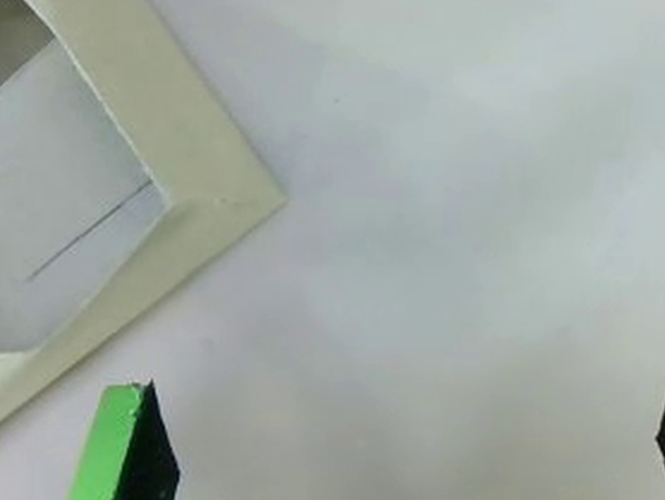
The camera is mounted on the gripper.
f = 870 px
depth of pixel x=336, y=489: 0.248 meters
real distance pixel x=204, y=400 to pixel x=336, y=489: 0.047 meters
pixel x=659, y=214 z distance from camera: 0.228 meters
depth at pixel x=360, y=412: 0.246 meters
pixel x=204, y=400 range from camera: 0.254 meters
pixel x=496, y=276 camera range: 0.237 meters
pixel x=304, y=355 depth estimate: 0.248 meters
